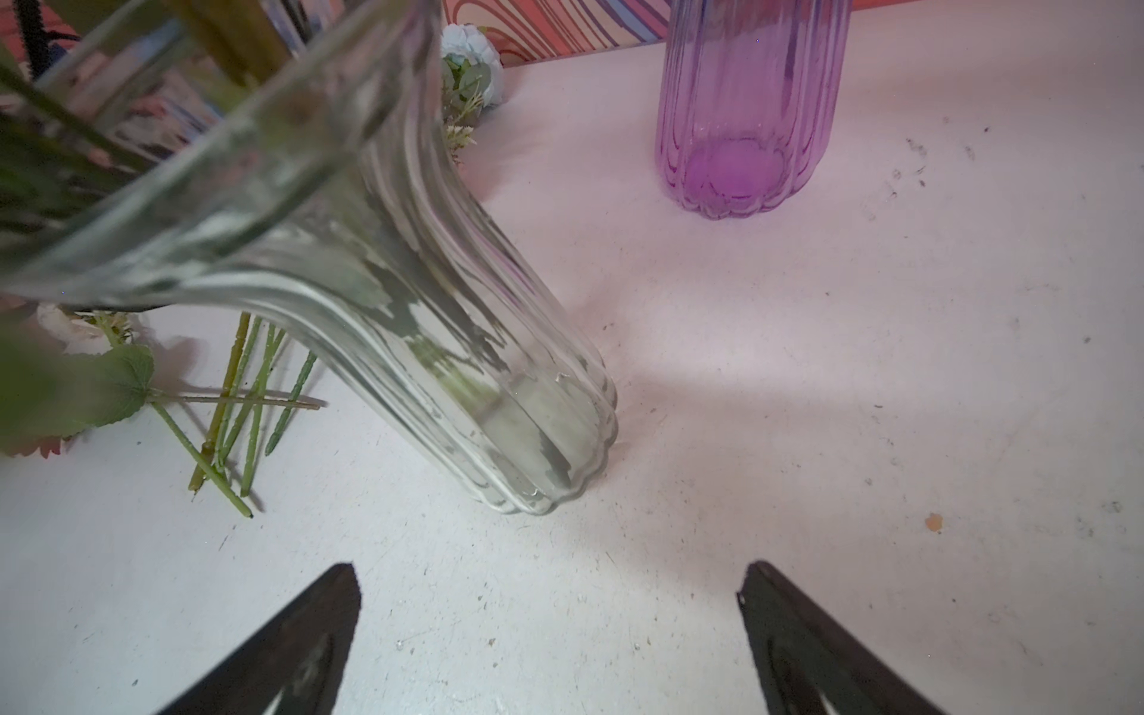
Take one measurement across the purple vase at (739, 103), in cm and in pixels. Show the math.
Physical size ≈ 9.8 cm
Edges: (660, 94), (832, 115)
Size in pixels = √((832 − 660)² + (115 − 94)²) = 173 px
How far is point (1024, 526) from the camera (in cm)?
17.1
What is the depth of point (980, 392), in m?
0.195
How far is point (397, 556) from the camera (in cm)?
24.4
